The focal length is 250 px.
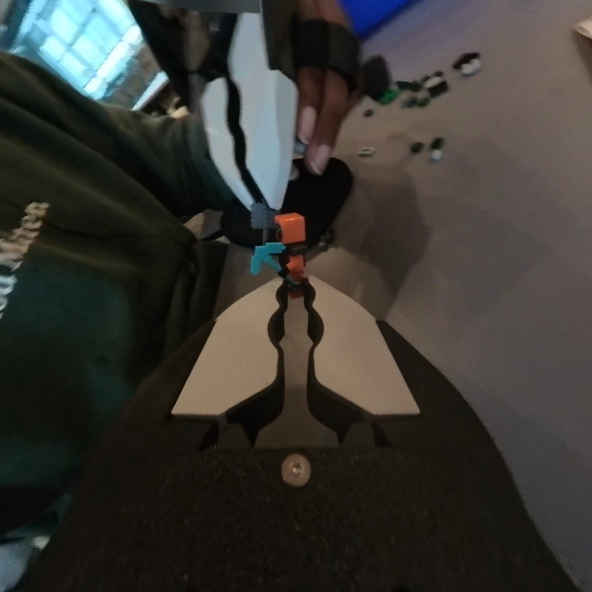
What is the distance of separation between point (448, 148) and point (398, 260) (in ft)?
0.38

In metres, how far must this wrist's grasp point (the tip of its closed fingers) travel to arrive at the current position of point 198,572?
0.12

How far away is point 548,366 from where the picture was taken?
123mm

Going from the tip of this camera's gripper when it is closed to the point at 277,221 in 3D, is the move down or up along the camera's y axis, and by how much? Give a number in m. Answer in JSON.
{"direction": "up", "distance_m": 0.028}

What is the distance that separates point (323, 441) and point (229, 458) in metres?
0.13

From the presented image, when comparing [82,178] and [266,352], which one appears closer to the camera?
[266,352]

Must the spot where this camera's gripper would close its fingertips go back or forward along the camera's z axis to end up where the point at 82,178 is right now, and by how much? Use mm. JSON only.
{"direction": "forward", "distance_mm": 101}

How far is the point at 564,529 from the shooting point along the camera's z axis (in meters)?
0.10

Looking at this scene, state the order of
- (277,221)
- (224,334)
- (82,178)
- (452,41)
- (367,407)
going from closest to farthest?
1. (367,407)
2. (224,334)
3. (277,221)
4. (82,178)
5. (452,41)

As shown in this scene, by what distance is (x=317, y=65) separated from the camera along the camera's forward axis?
121 millimetres

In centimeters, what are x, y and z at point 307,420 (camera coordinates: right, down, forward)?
(0.8, 8.8, 17.5)

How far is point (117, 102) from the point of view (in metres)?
4.38

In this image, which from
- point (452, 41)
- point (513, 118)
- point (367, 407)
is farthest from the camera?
point (452, 41)

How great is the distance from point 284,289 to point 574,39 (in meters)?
0.32

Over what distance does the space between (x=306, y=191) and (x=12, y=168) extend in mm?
253

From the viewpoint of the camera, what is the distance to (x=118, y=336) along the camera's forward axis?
0.21 meters

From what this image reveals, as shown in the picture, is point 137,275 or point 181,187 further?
point 181,187

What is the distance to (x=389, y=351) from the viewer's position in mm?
82

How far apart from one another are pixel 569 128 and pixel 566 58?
0.08 m

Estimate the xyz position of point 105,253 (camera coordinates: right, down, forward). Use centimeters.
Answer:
(-17.4, -3.9, 22.8)

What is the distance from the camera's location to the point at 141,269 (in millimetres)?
247

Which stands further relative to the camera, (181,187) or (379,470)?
(181,187)

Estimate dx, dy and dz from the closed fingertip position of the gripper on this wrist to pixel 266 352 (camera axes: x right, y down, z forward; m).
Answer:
(-0.010, 0.027, -0.063)

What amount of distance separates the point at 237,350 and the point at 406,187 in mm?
217

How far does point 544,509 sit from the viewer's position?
0.10 metres

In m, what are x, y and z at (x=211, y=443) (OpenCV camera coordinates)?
(-0.021, 0.036, 0.061)

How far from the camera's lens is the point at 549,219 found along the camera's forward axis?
5.98 inches
